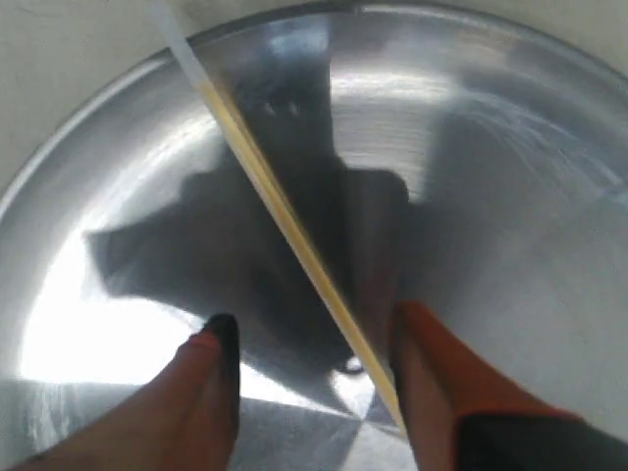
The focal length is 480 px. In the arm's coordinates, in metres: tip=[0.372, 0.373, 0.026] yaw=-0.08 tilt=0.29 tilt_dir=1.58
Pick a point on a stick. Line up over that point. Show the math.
Stick: at (266, 187)
Where the gripper would land: (318, 313)
Error right in the image ≈ -0.017 m
Error up in the image ≈ 0.040 m
Image right, in the arm's axes = (cos(yaw), sin(yaw)) = (cos(-0.08), sin(-0.08)) = (0.997, -0.080)
Image up, in the arm's axes = (-sin(yaw), cos(yaw)) = (0.080, 0.997)
Move = error right × image right + error up × image up = -0.017 × (0.997, -0.080) + 0.040 × (0.080, 0.997) = (-0.014, 0.041) m
Goal = tip + move = (0.372, 0.373) + (-0.014, 0.041) = (0.358, 0.414) m
Distance to move = √((-0.014)² + 0.041²) = 0.043 m
Lined up already (within 0.02 m)? 0.043 ≥ 0.02, so no
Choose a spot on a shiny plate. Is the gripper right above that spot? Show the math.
Shiny plate: at (491, 147)
Where the gripper would land: (318, 313)
Error right in the image ≈ 0.053 m
Error up in the image ≈ 0.053 m
Image right, in the arm's axes = (cos(yaw), sin(yaw)) = (cos(-0.08), sin(-0.08)) = (0.997, -0.080)
Image up, in the arm's axes = (-sin(yaw), cos(yaw)) = (0.080, 0.997)
Move = error right × image right + error up × image up = 0.053 × (0.997, -0.080) + 0.053 × (0.080, 0.997) = (0.057, 0.049) m
Goal = tip + move = (0.372, 0.373) + (0.057, 0.049) = (0.429, 0.422) m
Distance to move = √(0.057² + 0.049²) = 0.075 m
Lined up (within 0.02 m)? 0.075 ≥ 0.02, so no
